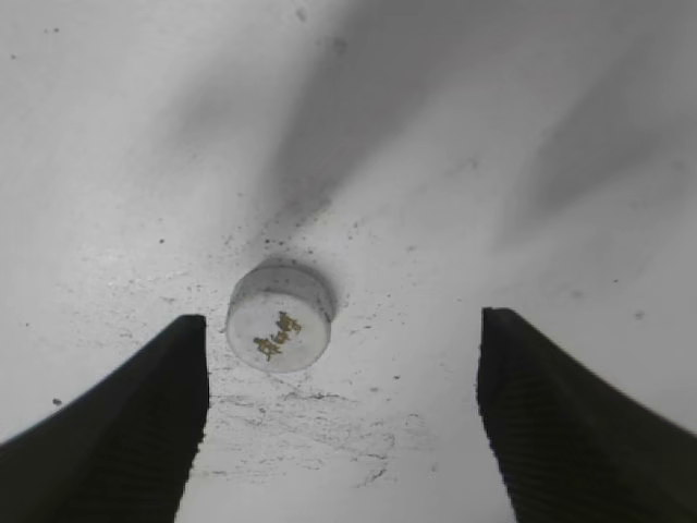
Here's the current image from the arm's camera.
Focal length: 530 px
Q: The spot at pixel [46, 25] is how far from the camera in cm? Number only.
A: 11.5
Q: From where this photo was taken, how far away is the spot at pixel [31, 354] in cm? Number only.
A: 16.2
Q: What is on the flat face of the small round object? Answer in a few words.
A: Yellowish-brown markings
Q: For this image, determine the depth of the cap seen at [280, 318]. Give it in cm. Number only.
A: 14.1
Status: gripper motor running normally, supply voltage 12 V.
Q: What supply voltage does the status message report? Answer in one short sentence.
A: The supply voltage is 12 V.
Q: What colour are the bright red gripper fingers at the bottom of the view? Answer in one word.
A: Black
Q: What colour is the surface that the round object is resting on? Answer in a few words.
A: Light grey
